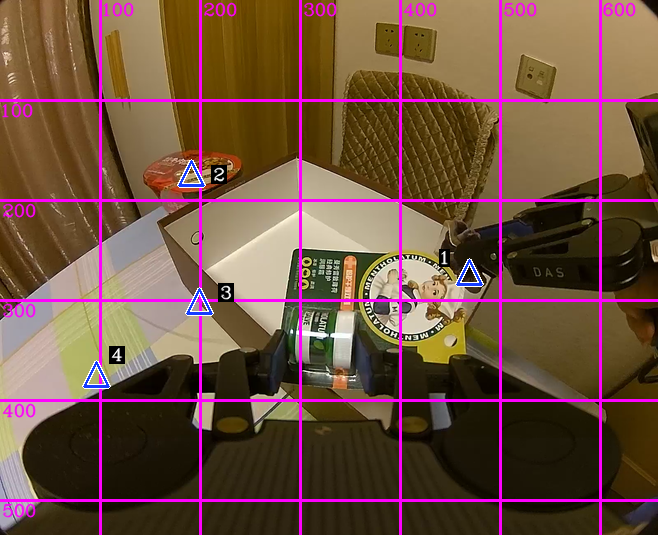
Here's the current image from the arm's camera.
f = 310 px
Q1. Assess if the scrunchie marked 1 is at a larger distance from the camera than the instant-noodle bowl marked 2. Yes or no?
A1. no

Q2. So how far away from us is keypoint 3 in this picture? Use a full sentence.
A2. Keypoint 3 is at a depth of 389 mm.

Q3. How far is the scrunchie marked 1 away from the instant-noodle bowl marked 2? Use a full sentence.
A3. The instant-noodle bowl marked 2 lies at a distance from the scrunchie marked 1 of about 446 mm.

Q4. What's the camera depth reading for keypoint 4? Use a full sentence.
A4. The distance between the lens and keypoint 4 is 306 mm.

